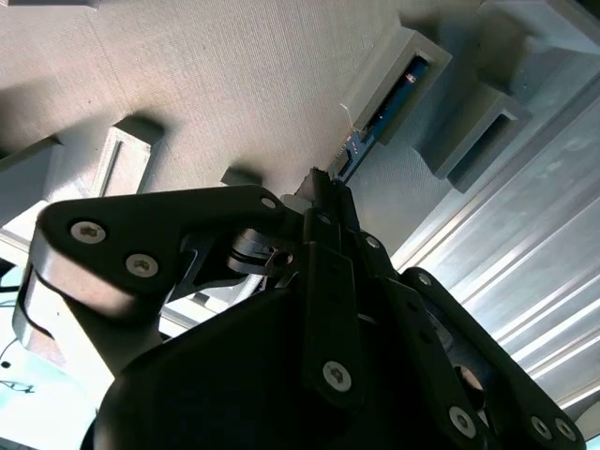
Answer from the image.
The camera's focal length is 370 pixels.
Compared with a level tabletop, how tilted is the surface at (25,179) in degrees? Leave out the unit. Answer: 86
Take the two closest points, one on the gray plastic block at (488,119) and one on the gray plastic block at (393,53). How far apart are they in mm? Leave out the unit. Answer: 20
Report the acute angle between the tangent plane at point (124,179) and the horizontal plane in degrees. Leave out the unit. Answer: 3
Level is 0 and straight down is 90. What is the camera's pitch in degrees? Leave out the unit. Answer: 57
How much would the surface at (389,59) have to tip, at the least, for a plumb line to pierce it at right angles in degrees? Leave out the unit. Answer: 87
